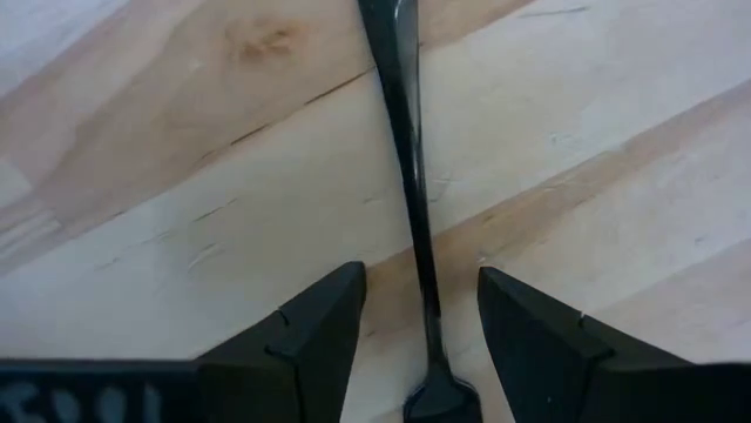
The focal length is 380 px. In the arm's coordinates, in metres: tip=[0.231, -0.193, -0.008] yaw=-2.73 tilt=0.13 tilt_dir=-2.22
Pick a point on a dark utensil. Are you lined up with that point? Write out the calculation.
Dark utensil: at (444, 401)
Where the gripper would land: (414, 280)
Offset right in the image ≈ 0.005 m
Offset up in the image ≈ -0.027 m
Image right, in the arm's axes = (cos(yaw), sin(yaw)) = (cos(-2.73), sin(-2.73)) = (-0.916, -0.400)
Image up, in the arm's axes = (-sin(yaw), cos(yaw)) = (0.400, -0.916)
Move = offset right × image right + offset up × image up = 0.005 × (-0.916, -0.400) + (-0.027) × (0.400, -0.916) = (-0.015, 0.023) m
Target = tip + move = (0.231, -0.193) + (-0.015, 0.023) = (0.216, -0.170) m
Distance to move = √((-0.015)² + 0.023²) = 0.027 m
Lined up (within 0.02 m)? 0.027 ≥ 0.02, so no
